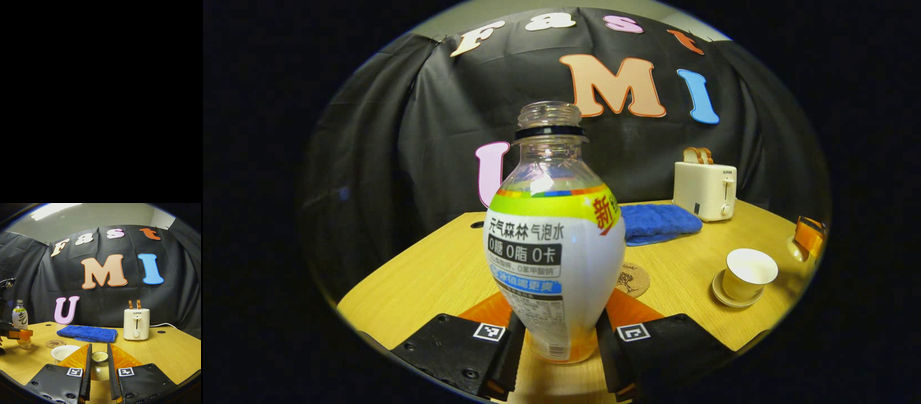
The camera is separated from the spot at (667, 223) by 31 centimeters.
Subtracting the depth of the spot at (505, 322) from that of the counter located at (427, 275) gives 16 centimeters.
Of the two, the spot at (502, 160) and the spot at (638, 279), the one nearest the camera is the spot at (638, 279).
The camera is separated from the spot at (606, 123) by 50 centimeters.
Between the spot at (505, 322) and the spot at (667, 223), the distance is 34 centimeters.
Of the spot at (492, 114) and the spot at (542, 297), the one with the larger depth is the spot at (492, 114).
